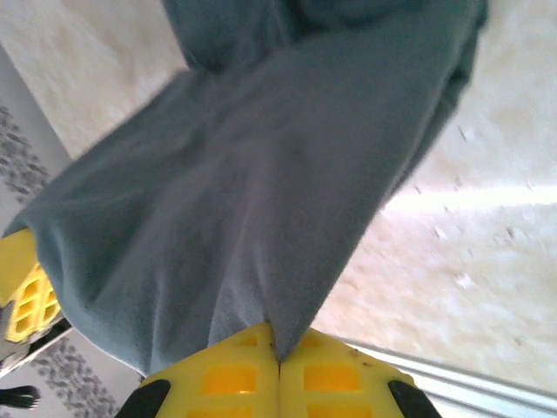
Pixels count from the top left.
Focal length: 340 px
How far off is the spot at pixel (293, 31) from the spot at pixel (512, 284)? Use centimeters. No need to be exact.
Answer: They're about 23 cm apart.
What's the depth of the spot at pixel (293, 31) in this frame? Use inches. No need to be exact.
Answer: 9 in from the camera.
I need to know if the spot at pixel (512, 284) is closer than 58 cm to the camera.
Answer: yes
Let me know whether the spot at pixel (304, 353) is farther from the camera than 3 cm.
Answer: yes
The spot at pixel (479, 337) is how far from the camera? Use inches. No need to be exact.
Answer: The camera is 11 in from the spot at pixel (479, 337).
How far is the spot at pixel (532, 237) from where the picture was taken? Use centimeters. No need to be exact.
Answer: Maybe 21 cm.
